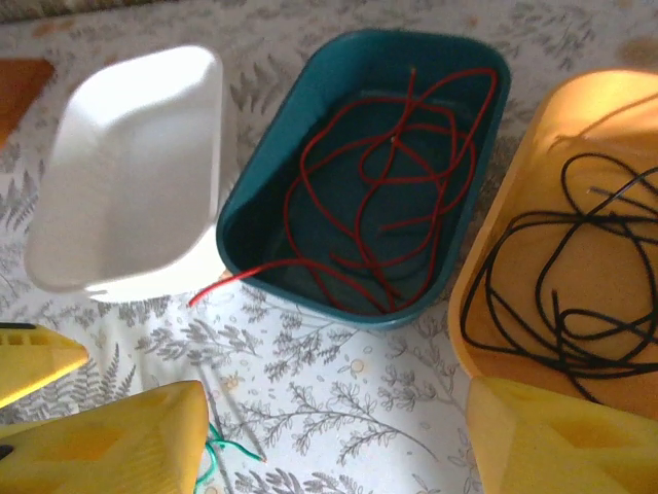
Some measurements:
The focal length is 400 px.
Q1. To push the white tray at (134, 164) off the farther of the photo's left and right edges, which side of it do I poke, left or right?
1: right
2: left
A1. 2

Q2. Suppose the photo fades out column by column, beginning on the left. Is the yellow tray at (575, 113) gone before the middle of the picture?
1: yes
2: no
A2. 2

